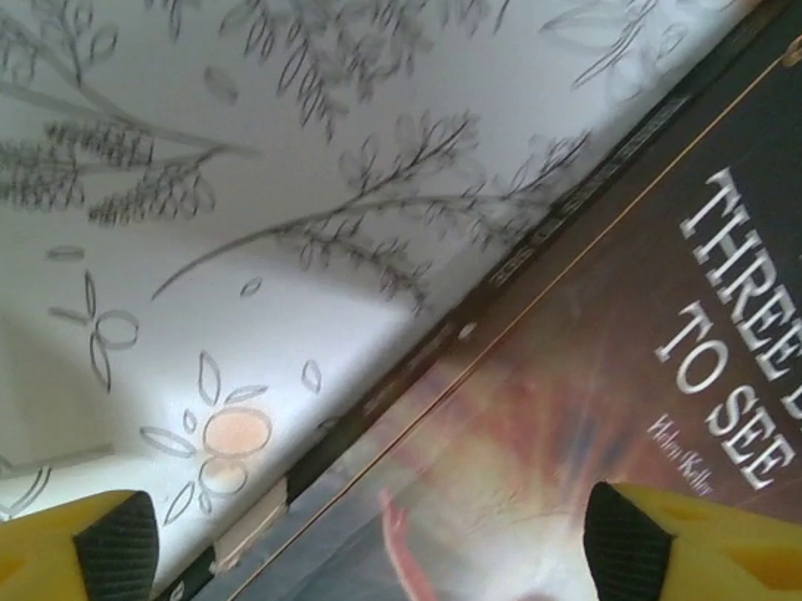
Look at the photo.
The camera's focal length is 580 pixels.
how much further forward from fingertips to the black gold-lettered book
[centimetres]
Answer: 3.8 cm
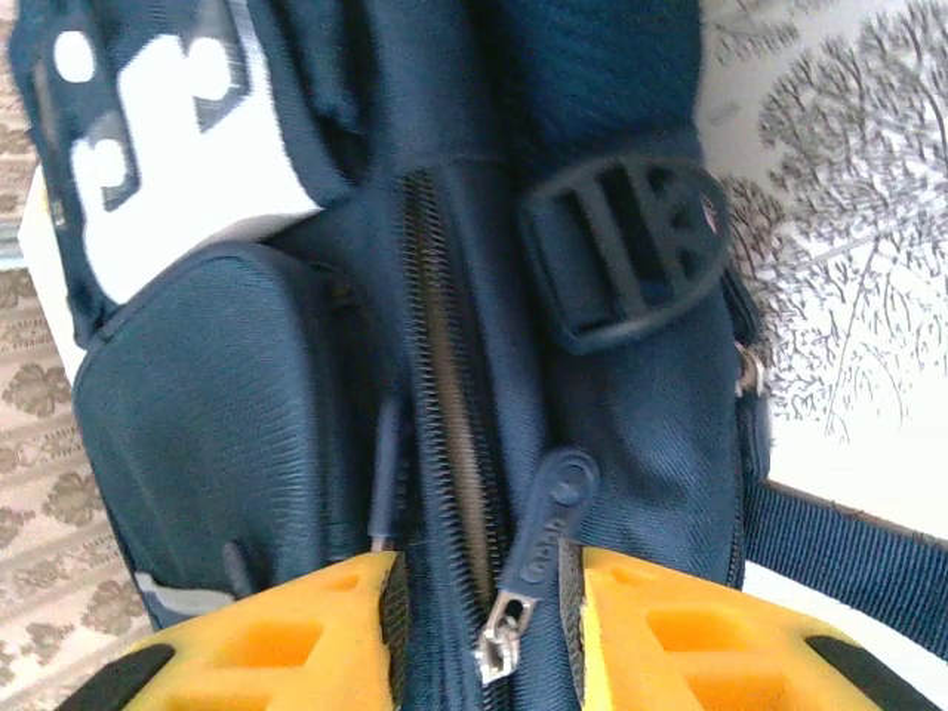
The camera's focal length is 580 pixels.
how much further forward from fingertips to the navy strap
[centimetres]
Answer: 2.9 cm
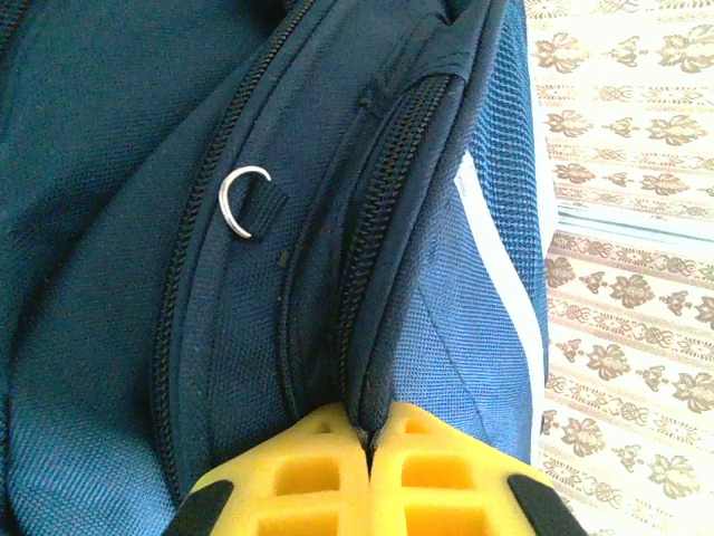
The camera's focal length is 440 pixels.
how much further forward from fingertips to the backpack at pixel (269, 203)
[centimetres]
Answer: 1.7 cm
